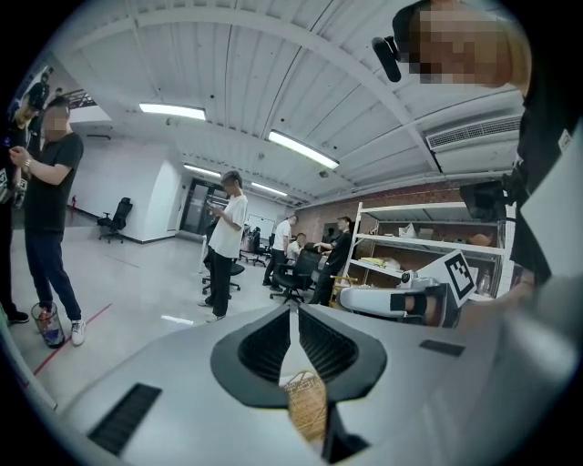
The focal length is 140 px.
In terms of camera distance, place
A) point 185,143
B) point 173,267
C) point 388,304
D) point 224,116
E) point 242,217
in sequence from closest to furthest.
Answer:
point 388,304 → point 242,217 → point 224,116 → point 173,267 → point 185,143

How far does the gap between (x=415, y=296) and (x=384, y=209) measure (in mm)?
2048

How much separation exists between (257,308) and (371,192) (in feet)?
10.275

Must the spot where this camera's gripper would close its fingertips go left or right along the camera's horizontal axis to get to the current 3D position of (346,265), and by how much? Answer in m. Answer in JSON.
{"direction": "right", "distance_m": 0.835}

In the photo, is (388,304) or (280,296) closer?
(388,304)

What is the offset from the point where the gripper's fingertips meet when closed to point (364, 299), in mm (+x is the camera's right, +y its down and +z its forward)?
(69, 19, 24)

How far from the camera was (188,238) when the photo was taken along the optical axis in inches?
181.86

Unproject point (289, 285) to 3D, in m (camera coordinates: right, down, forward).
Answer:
(-0.094, 0.771, 2.016)

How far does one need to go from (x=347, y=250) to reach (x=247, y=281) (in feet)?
6.888

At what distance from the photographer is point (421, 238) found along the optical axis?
4.162ft

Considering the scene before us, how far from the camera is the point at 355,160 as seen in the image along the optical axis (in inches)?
92.72

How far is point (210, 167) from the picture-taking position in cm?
368.6

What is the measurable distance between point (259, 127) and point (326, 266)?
106.70 inches

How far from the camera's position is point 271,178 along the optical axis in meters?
4.338

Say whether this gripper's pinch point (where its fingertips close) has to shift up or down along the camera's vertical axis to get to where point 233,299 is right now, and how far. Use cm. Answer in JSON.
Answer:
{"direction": "down", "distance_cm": 94.1}

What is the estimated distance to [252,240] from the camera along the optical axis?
409.6 cm

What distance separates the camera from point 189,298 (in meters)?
1.487

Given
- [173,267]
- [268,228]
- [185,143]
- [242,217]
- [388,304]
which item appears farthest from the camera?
[268,228]

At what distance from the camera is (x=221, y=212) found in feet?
4.378

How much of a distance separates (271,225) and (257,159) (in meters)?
2.705

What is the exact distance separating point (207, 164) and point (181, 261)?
10.115ft

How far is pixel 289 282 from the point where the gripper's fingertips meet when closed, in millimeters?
2104

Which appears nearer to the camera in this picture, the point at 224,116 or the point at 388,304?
the point at 388,304

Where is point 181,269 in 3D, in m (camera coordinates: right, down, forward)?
(-2.219, 0.682, 2.182)

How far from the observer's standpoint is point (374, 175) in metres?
2.594

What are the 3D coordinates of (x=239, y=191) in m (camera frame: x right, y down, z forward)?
(-0.630, -0.489, 1.433)

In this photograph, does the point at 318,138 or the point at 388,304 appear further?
the point at 318,138
